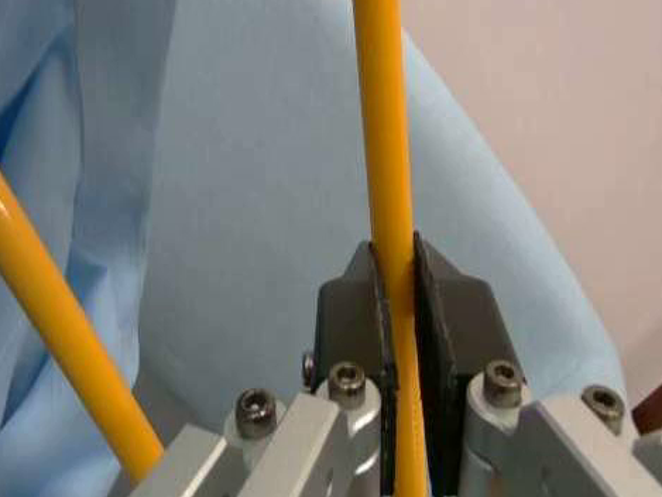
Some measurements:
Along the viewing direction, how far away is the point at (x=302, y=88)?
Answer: ~43.8cm
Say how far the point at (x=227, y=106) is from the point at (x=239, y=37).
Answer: ~4.9cm
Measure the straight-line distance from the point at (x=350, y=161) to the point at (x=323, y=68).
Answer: ~6.9cm
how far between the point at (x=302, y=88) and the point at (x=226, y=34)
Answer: ~8.0cm
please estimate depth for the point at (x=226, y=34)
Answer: ~43.8cm
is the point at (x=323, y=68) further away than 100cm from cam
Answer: no
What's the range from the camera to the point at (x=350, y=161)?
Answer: ~44.6cm
